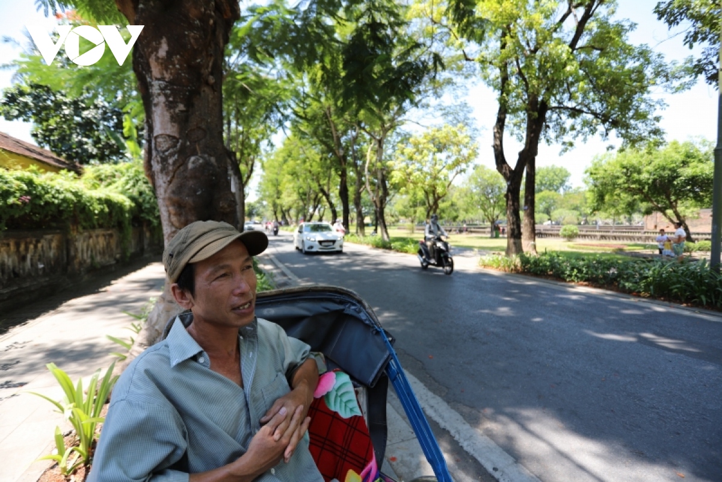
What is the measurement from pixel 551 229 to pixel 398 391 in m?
41.5

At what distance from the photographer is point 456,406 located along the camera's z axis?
3.36m

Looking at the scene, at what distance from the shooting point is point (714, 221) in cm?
700

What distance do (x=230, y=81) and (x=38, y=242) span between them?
16.2ft

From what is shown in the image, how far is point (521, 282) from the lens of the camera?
9461 mm

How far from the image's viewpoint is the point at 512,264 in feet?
36.8

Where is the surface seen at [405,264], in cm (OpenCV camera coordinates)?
(160, 85, 1325)

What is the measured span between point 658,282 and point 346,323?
7.99 m

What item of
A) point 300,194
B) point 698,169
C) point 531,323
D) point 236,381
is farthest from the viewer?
point 300,194

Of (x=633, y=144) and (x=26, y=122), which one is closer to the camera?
(x=633, y=144)

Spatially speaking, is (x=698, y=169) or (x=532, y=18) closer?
(x=532, y=18)

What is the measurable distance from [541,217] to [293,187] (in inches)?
2033

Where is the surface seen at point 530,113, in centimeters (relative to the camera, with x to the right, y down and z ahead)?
(498, -375, 1090)

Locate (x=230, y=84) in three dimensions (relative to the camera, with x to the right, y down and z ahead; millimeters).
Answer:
(-2883, -3469, 8195)

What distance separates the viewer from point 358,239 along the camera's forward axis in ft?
80.2

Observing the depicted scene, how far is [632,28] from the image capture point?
10.2 metres

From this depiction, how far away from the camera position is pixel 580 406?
10.8 feet

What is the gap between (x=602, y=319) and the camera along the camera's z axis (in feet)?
19.7

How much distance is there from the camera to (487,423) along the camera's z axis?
121 inches

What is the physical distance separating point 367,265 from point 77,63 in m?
9.99

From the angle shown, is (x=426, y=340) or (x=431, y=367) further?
(x=426, y=340)

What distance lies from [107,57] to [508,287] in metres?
8.74

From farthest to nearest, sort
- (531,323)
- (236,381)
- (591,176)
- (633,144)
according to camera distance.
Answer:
(591,176)
(633,144)
(531,323)
(236,381)
